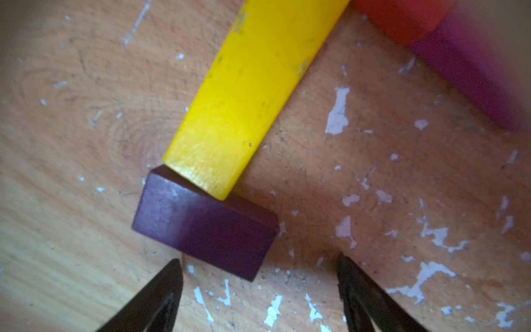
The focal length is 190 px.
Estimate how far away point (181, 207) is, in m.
0.080
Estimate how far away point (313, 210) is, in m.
0.094
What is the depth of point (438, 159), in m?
0.089
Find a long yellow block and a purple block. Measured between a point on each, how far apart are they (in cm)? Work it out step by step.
Long yellow block: pixel (253, 86), depth ≈ 7.0 cm
Purple block: pixel (205, 229), depth ≈ 8.2 cm
Offset in the image plane ≈ 5.8 cm
Depth offset = 8.2 - 7.0 = 1.2 cm
Total distance = √(offset in the image plane² + depth offset²) = √(5.8² + 1.2²) = 5.9 cm
